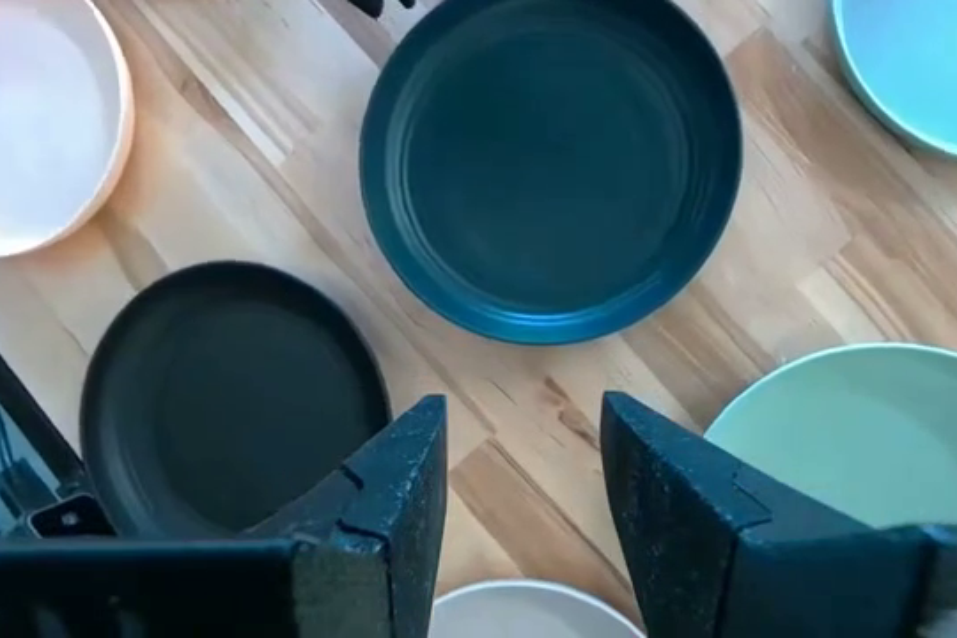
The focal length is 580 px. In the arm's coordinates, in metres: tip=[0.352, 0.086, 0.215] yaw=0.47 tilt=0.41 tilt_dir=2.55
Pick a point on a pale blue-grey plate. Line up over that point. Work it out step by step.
Pale blue-grey plate: at (933, 52)
Spot straight below the gripper: (573, 352)
Offset right in the picture: about 0.184 m
Offset up in the picture: about 0.160 m
Picture right, in the arm's axes = (cos(yaw), sin(yaw)) = (cos(0.47), sin(0.47)) = (0.892, 0.453)
Picture up, in the arm's axes = (-sin(yaw), cos(yaw)) = (-0.453, 0.892)
Move = offset right * picture right + offset up * picture up = 0.184 * (0.892, 0.453) + 0.160 * (-0.453, 0.892) = (0.092, 0.226) m
Goal = tip + move = (0.352, 0.086) + (0.092, 0.226) = (0.444, 0.312) m
Length of the move = sqrt(0.092^2 + 0.226^2) = 0.244 m
Lined up to begin with (within 0.02 m)? 0.244 >= 0.02, so no
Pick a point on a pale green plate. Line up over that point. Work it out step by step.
Pale green plate: at (881, 424)
Spot straight below the gripper: (573, 352)
Offset right in the picture: about 0.159 m
Offset up in the picture: about -0.035 m
Picture right, in the arm's axes = (cos(yaw), sin(yaw)) = (cos(0.47), sin(0.47)) = (0.892, 0.453)
Picture up, in the arm's axes = (-sin(yaw), cos(yaw)) = (-0.453, 0.892)
Move = offset right * picture right + offset up * picture up = 0.159 * (0.892, 0.453) + (-0.035) * (-0.453, 0.892) = (0.158, 0.041) m
Goal = tip + move = (0.352, 0.086) + (0.158, 0.041) = (0.510, 0.127) m
Length of the move = sqrt(0.158^2 + 0.041^2) = 0.163 m
Lined up to begin with (within 0.02 m)? 0.163 >= 0.02, so no
